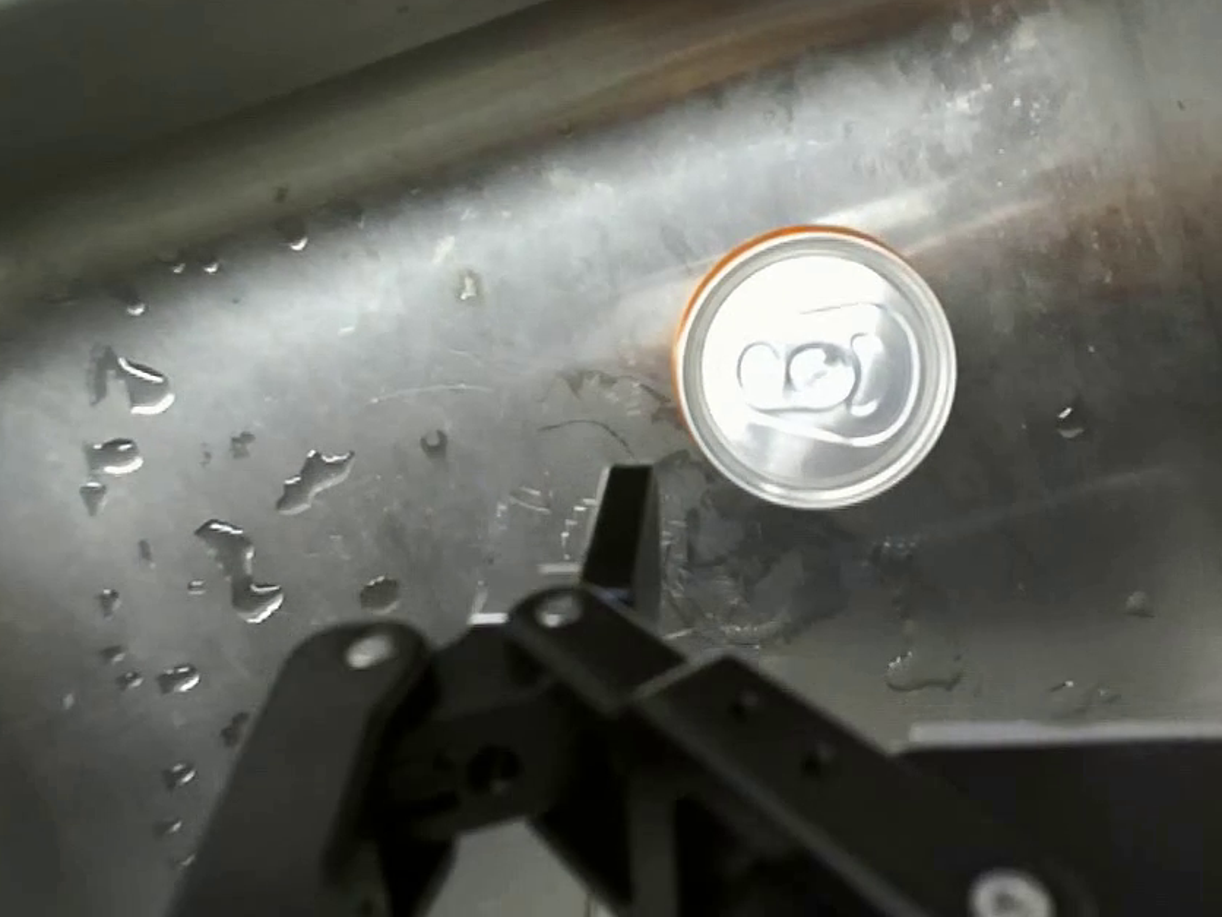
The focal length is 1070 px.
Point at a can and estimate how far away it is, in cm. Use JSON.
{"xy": [816, 344], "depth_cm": 20.7}
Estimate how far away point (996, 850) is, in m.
0.074
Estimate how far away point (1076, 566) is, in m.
0.299
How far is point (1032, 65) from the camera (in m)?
0.282
